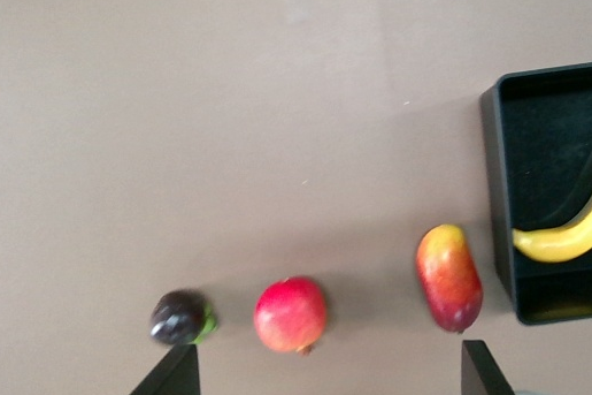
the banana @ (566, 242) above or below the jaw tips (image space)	above
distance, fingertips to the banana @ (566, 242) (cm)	38.6
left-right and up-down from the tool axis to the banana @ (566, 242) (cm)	22.9 to the right and 2.8 down
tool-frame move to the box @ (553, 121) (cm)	22.5 to the right, 10.2 up and 34.4 forward
